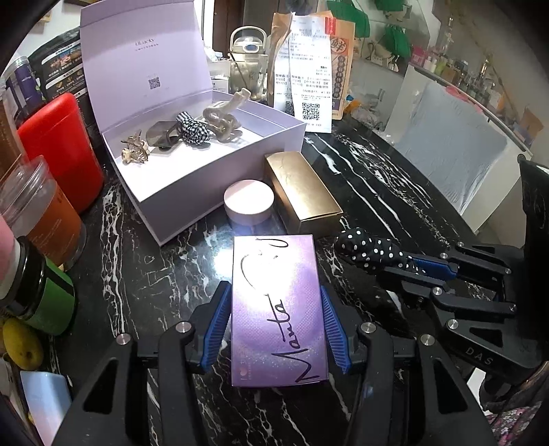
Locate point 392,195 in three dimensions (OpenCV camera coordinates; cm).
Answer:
(17.6, -5.5, 27.3)

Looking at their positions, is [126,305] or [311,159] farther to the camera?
[311,159]

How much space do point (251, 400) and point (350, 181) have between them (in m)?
0.281

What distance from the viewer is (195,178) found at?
0.174m

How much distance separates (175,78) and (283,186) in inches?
11.67

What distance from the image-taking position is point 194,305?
0.517ft

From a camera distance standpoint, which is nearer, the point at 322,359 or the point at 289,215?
the point at 322,359

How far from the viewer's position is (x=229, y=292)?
0.111m

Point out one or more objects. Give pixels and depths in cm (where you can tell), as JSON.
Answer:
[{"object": "green-labelled pot", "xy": [45, 298]}, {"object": "checked scrunchie", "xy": [194, 130], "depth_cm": 26.6}, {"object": "round pink case", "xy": [249, 202], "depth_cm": 20.1}, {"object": "open lilac gift box", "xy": [213, 161], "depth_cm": 17.8}, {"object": "flat purple box", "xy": [276, 302], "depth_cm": 11.0}, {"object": "gold carton", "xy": [305, 192], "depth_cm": 19.3}]

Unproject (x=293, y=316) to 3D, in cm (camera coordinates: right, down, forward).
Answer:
(1.1, 4.5, 10.6)

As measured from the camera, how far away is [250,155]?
21.1 cm

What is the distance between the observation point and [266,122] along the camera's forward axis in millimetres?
295

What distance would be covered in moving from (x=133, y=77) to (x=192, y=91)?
11.9 centimetres

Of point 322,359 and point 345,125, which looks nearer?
point 322,359

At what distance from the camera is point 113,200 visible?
0.708 ft

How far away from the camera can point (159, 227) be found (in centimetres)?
17.3

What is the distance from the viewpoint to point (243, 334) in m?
0.100

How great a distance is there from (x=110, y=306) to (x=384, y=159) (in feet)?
1.481
